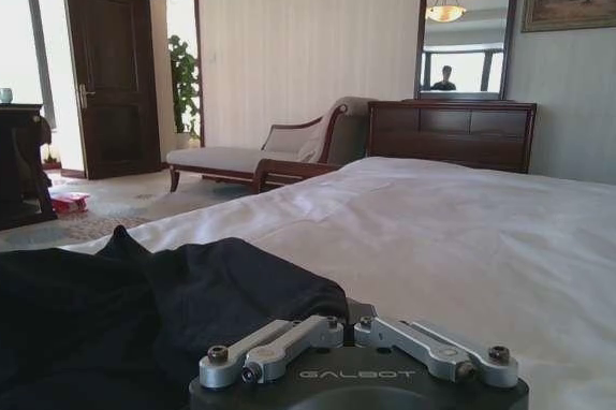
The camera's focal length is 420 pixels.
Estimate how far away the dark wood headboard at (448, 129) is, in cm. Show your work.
Real size ≈ 112.7 cm
Opposite edges: (371, 121), (532, 138)
Apparent size = √((532 - 371)² + (138 - 121)²) = 162 px
Depth = focal length · real size / apparent size = 420 · 112.7 / 162 = 292.2 cm
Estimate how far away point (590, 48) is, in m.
2.89
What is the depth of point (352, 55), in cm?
367.9
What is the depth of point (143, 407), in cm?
28.0
